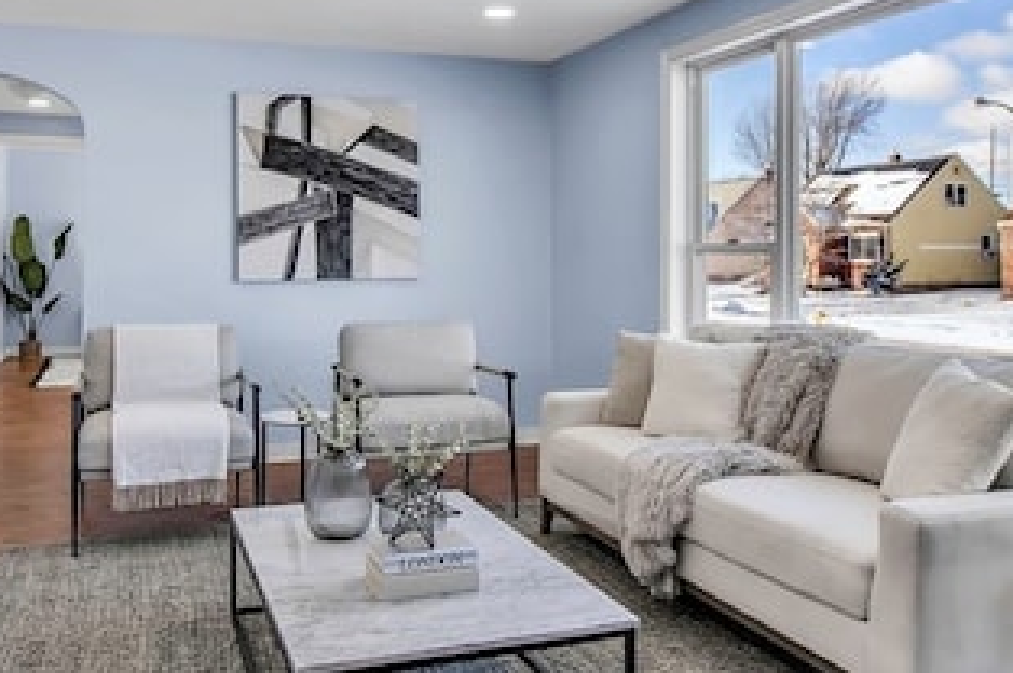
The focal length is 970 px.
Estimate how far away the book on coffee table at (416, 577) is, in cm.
234.8
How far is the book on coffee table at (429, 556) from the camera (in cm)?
236.5
